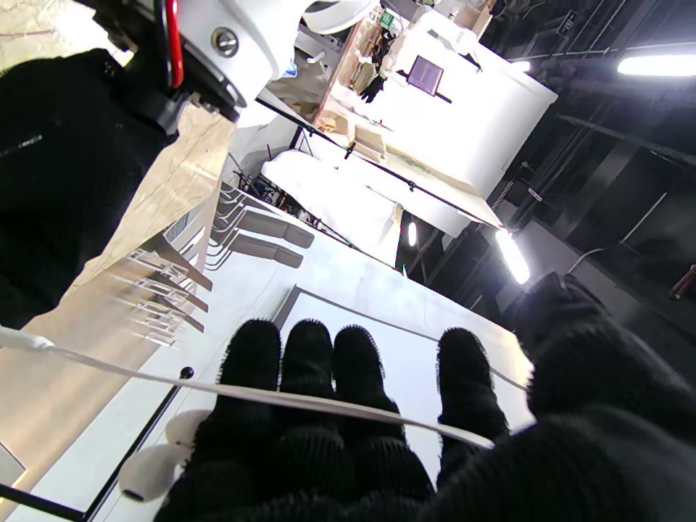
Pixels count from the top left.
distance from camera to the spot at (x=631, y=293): 257.9cm
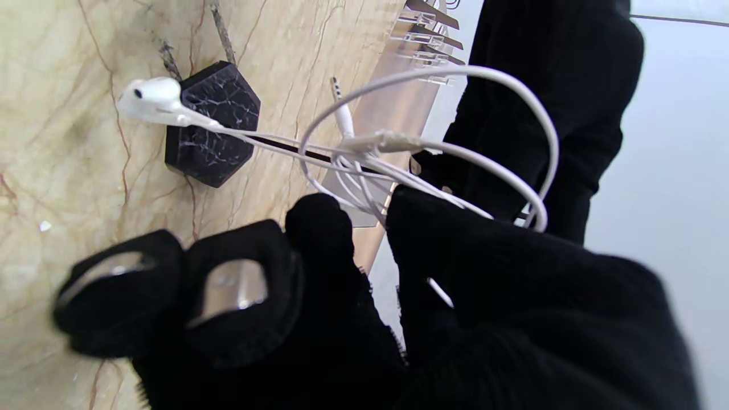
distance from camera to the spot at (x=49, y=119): 14.6cm
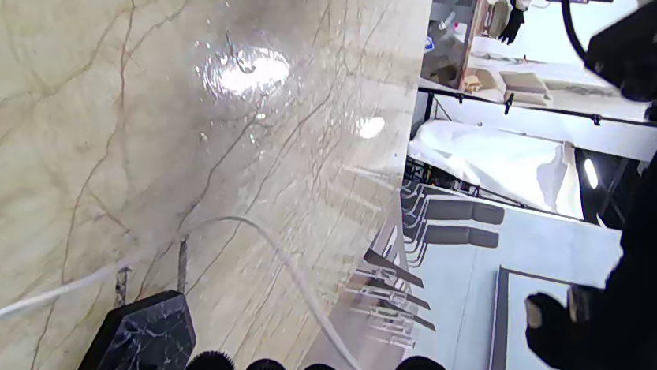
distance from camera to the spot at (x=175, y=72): 25.2cm
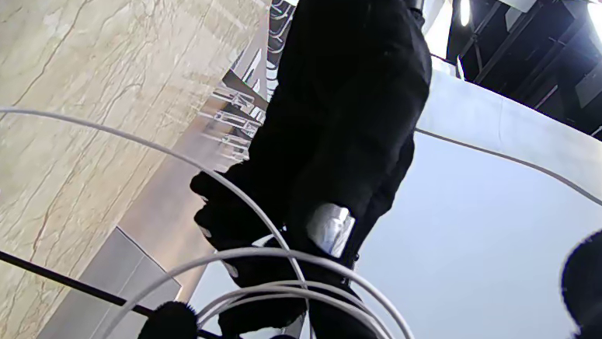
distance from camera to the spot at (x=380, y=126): 15.4cm
